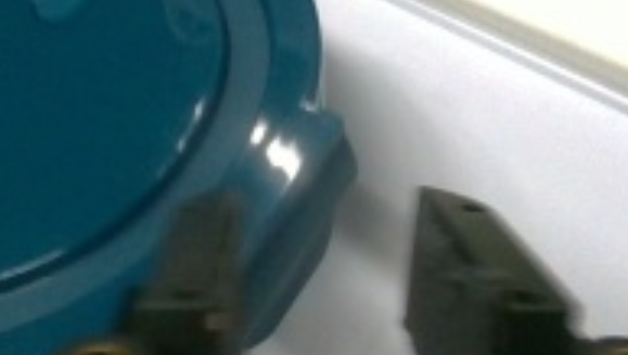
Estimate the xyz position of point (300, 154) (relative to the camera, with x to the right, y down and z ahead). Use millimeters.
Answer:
(-2, -4, 117)

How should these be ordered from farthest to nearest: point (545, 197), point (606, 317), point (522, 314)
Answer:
point (545, 197) > point (606, 317) > point (522, 314)

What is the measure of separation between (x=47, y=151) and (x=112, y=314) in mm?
56

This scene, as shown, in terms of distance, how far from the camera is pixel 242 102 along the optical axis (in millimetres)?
131

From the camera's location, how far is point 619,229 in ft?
0.628

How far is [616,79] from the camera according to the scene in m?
0.211

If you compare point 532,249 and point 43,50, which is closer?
point 43,50

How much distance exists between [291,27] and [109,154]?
4.6 cm

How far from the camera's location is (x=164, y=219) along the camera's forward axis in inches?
4.46

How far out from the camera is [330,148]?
11.7 cm

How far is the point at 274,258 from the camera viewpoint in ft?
0.367

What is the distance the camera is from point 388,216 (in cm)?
20.1

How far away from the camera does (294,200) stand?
111 millimetres

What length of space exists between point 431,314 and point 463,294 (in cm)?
1.3

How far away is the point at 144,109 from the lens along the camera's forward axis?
143 mm

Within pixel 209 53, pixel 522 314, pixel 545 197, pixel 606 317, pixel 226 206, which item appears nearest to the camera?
pixel 522 314

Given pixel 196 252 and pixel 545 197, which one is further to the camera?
pixel 545 197

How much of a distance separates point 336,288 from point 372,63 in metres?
0.082

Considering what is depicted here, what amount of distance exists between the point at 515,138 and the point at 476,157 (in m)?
0.013

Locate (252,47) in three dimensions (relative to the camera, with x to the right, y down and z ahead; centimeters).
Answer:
(-1.3, -2.7, 14.9)

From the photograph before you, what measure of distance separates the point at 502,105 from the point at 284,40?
3.83 inches

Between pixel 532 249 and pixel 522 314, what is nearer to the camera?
pixel 522 314

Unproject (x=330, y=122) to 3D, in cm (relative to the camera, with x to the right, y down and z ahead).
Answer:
(0.2, -0.9, 12.1)
